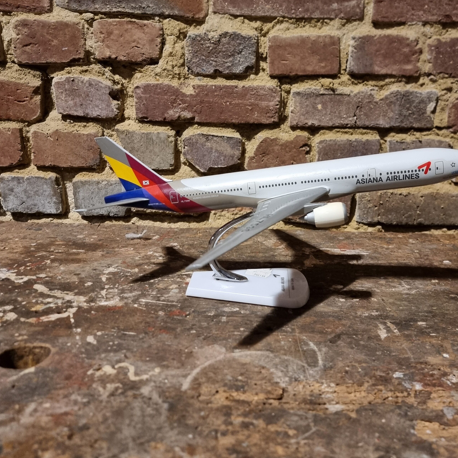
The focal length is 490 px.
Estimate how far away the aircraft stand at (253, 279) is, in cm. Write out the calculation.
Opposite edges: (185, 293), (309, 292)
True size: about 11.2 cm
Size in the image = sqrt((309 - 185)^2 + (293 - 292)^2) = 124 px
Depth = focal length * true size / size in the image = 490 * 11.2 / 124 = 44.3 cm
